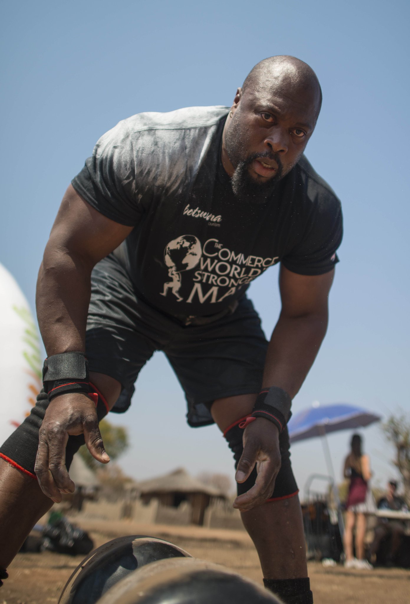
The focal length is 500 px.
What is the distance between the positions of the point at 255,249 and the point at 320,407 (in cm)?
789

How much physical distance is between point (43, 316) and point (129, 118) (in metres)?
1.00

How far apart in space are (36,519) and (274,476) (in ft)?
2.98

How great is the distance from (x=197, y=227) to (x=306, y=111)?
26.4 inches

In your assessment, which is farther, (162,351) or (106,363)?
(162,351)

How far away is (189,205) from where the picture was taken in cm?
219

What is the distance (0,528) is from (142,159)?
4.93 feet

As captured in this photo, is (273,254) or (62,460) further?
(273,254)

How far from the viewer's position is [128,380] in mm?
2314

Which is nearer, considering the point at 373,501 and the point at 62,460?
the point at 62,460

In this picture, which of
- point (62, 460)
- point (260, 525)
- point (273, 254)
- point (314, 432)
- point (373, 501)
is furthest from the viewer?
point (314, 432)

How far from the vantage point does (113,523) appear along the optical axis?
60.2 ft

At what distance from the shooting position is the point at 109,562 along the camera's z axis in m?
1.54

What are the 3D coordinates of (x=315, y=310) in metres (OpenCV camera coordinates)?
(0.54, 0.04, 2.46)

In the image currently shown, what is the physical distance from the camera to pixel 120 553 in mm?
1567

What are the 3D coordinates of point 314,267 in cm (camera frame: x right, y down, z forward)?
(53, -17, 242)

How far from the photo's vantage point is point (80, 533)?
5723 millimetres

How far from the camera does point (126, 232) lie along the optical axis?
7.21ft

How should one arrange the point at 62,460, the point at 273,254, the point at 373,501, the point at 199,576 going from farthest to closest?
the point at 373,501 → the point at 273,254 → the point at 62,460 → the point at 199,576

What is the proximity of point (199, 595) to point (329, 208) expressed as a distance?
1758 millimetres

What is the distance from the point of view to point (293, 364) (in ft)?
7.45

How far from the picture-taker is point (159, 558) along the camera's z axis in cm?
154

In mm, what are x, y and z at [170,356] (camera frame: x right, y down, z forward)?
(-184, 291, 2705)
